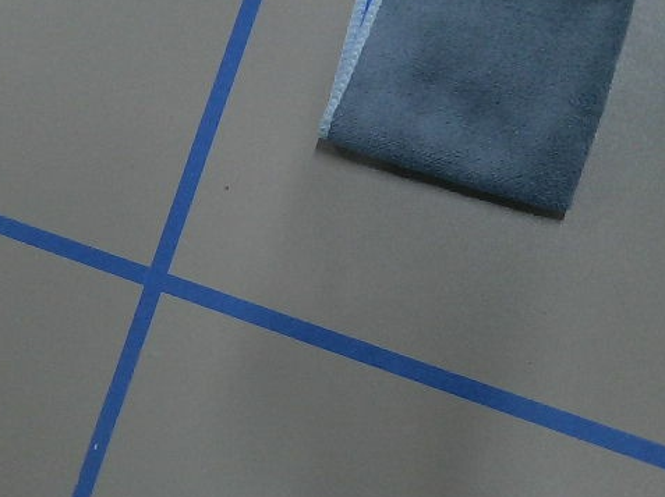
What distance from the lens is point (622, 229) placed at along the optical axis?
0.298 metres

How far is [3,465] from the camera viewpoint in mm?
340

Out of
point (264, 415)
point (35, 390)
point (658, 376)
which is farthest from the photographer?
point (35, 390)

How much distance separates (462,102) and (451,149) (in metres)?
0.023

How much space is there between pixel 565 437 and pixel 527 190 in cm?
11.6

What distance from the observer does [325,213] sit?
0.323 meters

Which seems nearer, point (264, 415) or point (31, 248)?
point (264, 415)

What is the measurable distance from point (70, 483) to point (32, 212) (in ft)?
0.478

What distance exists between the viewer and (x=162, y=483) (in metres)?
0.324

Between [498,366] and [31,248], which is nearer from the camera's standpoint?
[498,366]

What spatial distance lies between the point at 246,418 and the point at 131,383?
6.4 cm

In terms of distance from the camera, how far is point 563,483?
0.292 metres

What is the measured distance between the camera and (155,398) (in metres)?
0.329

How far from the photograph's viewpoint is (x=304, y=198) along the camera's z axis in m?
0.325

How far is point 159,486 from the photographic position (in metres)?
0.324

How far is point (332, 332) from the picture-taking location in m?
0.317

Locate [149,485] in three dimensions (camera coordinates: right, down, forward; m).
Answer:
(-0.093, 0.121, 0.325)

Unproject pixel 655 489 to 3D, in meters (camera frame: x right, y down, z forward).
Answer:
(0.145, 0.108, 0.285)

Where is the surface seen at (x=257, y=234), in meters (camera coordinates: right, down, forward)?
(-0.038, -0.007, 0.328)

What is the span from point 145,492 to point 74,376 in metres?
0.071

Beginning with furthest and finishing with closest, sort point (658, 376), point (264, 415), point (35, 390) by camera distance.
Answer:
point (35, 390)
point (264, 415)
point (658, 376)

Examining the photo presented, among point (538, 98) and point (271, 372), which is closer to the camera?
point (538, 98)

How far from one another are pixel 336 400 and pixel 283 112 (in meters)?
0.148
